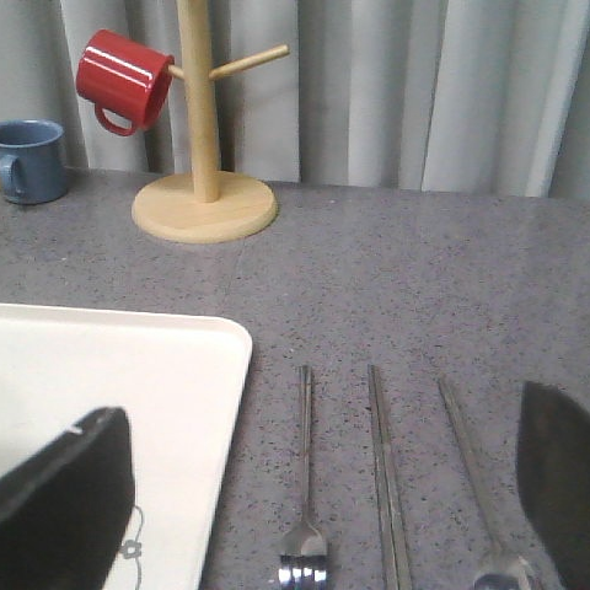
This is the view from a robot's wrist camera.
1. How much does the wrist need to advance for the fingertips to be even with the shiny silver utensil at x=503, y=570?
5.8 inches
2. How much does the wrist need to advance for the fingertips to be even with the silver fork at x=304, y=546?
6.1 inches
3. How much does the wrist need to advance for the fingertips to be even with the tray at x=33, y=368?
10.8 inches
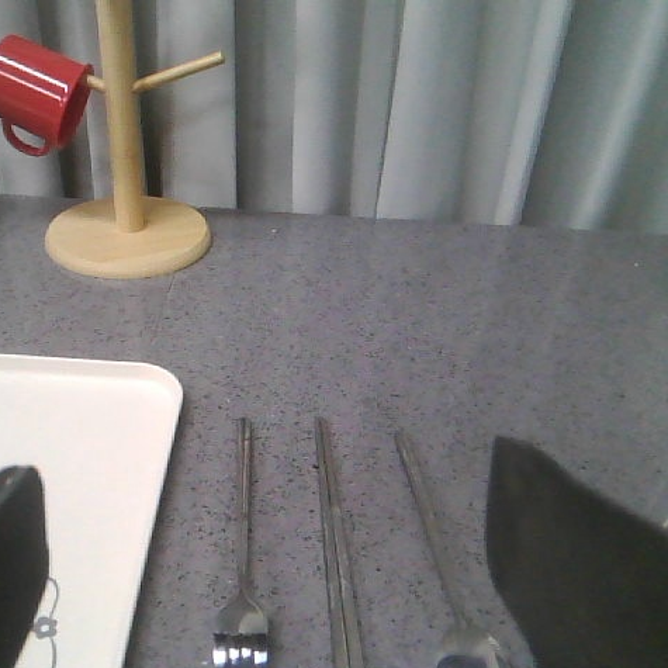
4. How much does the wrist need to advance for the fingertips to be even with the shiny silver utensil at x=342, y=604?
6.6 inches
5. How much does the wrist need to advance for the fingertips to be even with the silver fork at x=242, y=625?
6.1 inches
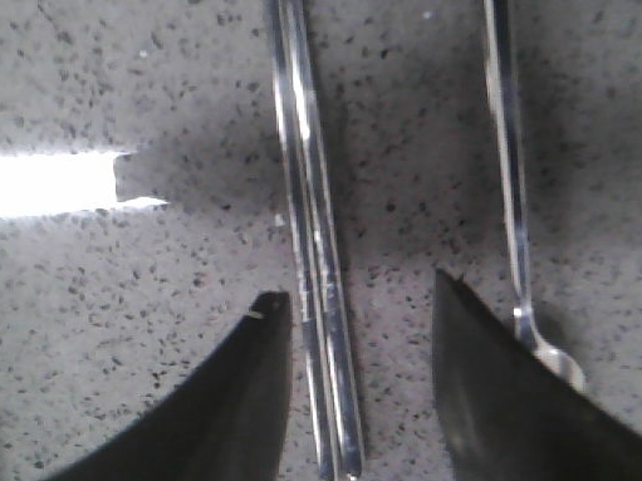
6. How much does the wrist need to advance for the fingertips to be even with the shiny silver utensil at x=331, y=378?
1.8 inches
